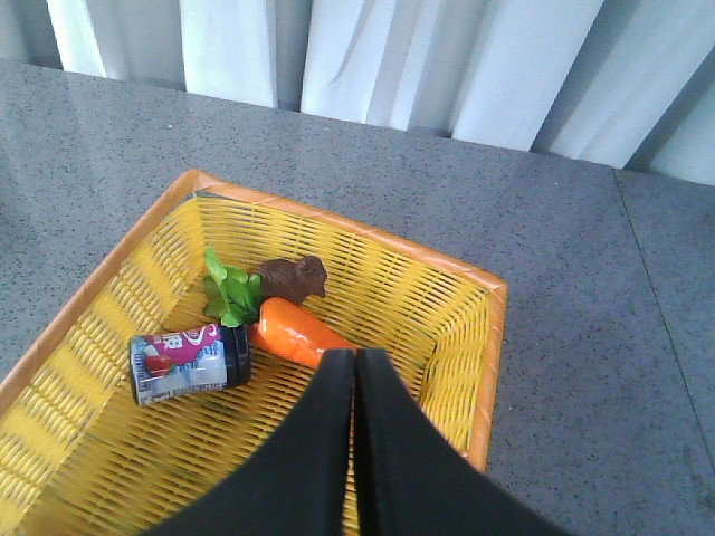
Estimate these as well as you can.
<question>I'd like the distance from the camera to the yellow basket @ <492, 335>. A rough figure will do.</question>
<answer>Approximately 42 cm</answer>
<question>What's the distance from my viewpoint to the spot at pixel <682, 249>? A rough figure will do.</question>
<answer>Approximately 61 cm</answer>
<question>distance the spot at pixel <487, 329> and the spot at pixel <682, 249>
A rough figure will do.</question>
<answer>Approximately 32 cm</answer>
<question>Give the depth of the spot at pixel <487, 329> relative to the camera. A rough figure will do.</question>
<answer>Approximately 43 cm</answer>
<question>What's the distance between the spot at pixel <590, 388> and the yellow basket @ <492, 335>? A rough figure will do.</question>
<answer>Approximately 13 cm</answer>
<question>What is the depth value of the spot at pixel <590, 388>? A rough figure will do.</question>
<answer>Approximately 48 cm</answer>
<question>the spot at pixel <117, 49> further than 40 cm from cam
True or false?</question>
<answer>True</answer>
